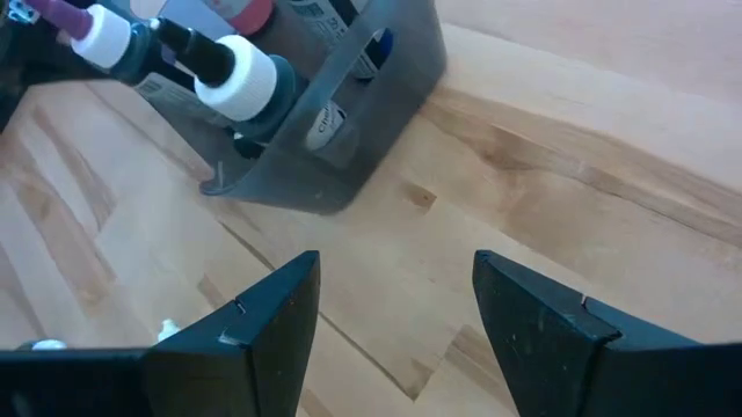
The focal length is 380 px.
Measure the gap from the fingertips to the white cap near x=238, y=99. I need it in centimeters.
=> 9.5 centimeters
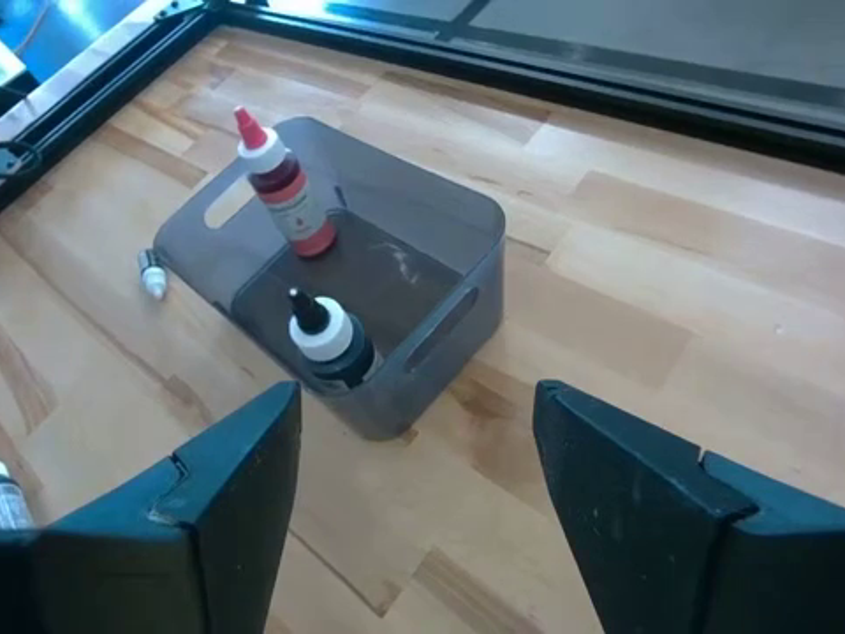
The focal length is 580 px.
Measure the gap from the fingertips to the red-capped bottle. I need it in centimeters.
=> 28.6 centimeters
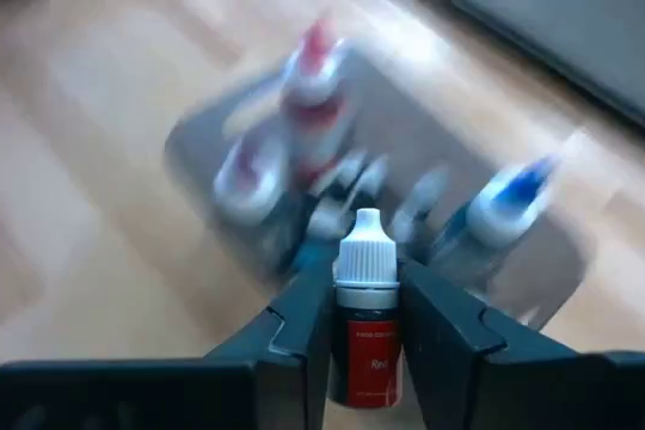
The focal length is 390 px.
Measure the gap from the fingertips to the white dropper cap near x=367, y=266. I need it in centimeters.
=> 1.5 centimeters
